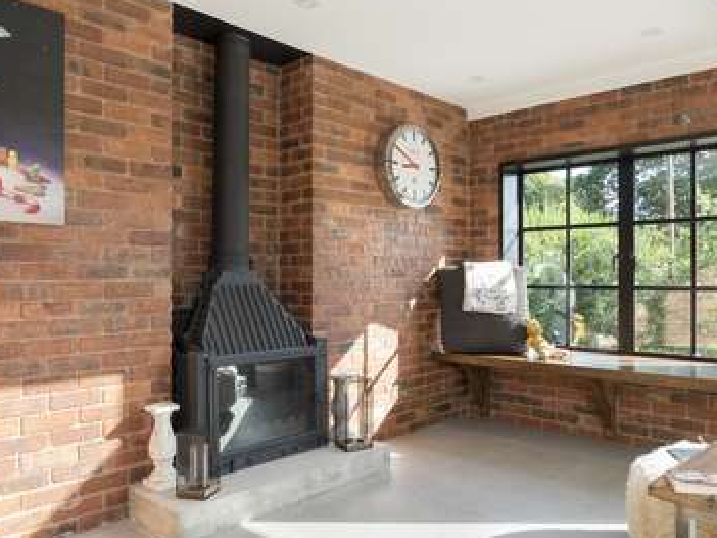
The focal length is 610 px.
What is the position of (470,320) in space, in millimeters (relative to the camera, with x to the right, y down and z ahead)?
(835, 378, 4453)

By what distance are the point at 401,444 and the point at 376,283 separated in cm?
112

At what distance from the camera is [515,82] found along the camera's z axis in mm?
4337

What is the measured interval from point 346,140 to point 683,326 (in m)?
2.55

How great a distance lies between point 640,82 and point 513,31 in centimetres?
117

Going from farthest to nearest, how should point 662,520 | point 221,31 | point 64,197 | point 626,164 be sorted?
1. point 626,164
2. point 221,31
3. point 64,197
4. point 662,520

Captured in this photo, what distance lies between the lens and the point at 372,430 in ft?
13.8

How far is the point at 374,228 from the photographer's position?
14.0 feet

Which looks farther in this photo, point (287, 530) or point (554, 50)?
point (554, 50)

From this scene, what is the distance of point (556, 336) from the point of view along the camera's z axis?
4579 mm

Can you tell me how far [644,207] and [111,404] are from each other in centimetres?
351

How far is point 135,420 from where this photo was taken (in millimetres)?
3002

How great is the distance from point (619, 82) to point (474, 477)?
2763mm

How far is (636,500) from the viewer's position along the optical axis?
239 centimetres

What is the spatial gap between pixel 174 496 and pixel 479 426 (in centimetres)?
252

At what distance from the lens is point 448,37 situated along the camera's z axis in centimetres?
353

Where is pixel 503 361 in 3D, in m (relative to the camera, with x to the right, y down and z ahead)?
(1.02, 0.64, 4.19)

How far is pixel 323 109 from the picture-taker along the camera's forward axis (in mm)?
3912

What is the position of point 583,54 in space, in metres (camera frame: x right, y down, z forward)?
(1.40, -1.33, 3.75)

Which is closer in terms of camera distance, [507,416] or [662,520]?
[662,520]

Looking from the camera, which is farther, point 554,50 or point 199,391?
point 554,50

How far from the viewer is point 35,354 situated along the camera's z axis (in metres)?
2.70

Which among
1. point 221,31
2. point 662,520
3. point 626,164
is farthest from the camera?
point 626,164
